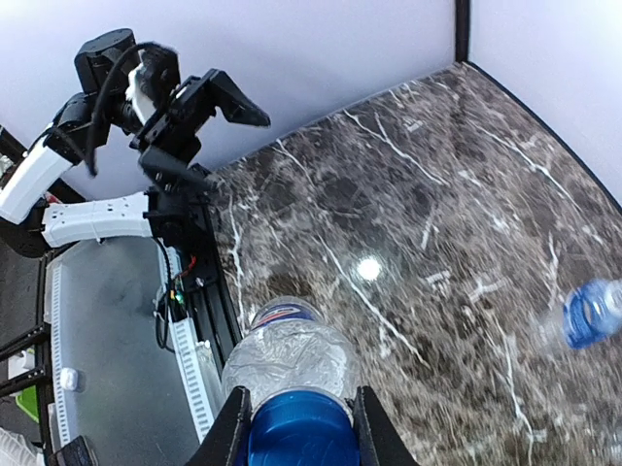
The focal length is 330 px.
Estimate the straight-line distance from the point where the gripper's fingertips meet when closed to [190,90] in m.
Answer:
0.297

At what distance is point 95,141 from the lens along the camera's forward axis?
31.9 cm

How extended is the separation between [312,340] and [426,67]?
0.817m

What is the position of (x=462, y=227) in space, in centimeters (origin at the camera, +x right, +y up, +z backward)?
(26.0, 1.0, -49.8)

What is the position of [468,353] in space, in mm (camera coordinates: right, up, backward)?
(235, -169, -408)

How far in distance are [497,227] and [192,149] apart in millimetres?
466

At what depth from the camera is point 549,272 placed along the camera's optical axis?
42.0cm

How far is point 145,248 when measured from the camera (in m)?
0.657

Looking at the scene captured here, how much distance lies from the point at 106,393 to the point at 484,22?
44.18 inches

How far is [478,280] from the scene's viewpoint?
17.81 inches

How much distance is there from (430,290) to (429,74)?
587 mm

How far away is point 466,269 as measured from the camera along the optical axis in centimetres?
46.6

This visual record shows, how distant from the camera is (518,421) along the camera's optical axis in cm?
33.9

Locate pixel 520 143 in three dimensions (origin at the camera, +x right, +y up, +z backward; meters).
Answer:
(0.427, 0.177, -0.539)

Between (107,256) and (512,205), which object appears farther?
(107,256)

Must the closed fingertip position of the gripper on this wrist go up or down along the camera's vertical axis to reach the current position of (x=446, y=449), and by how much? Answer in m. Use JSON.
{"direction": "down", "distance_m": 0.238}

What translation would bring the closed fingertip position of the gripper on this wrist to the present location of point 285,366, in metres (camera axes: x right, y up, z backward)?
(-0.006, 0.005, -0.019)

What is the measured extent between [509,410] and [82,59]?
0.672 metres

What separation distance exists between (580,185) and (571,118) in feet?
0.458

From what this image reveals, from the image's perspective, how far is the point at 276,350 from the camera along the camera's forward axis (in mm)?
121

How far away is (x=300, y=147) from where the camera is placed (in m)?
0.674

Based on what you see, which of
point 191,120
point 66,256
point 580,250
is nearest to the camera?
point 191,120

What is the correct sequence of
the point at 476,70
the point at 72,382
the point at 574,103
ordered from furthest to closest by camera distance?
1. the point at 476,70
2. the point at 72,382
3. the point at 574,103

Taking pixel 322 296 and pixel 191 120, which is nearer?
pixel 191 120

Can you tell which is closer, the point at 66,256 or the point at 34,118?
the point at 34,118

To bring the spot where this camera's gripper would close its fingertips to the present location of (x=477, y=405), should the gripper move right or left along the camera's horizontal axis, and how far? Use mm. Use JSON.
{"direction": "right", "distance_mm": 240}

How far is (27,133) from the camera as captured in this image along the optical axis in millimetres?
485
